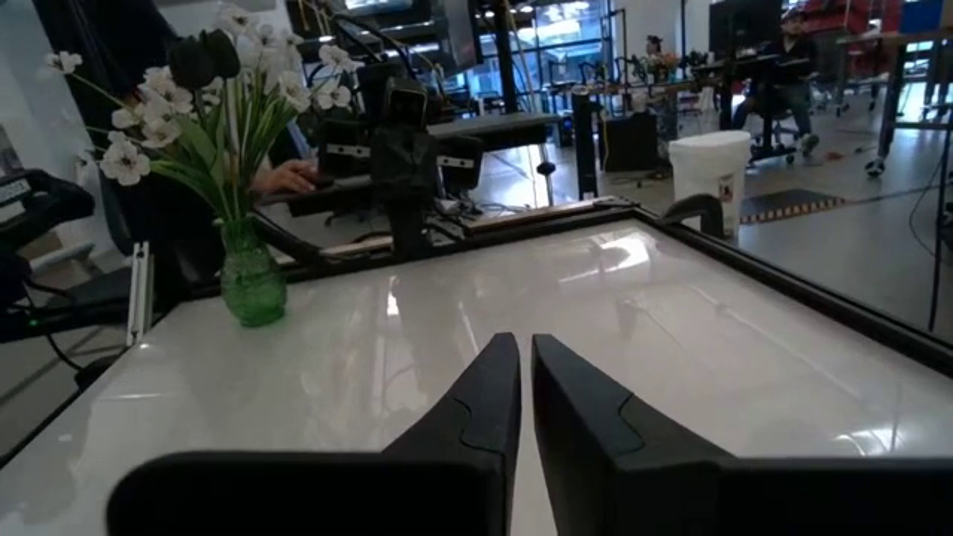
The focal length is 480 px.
Question: how wide the green vase is?
Answer: 2.7 inches

Question: Not the length, the width: how wide is the dark bud located at [189, 60]?
Answer: 1.5 inches

Question: The green vase: how long?
Answer: 5.2 inches

Question: What's nearer the camera in this picture, the dark bud located at [189, 60] or the green vase?
Answer: The dark bud

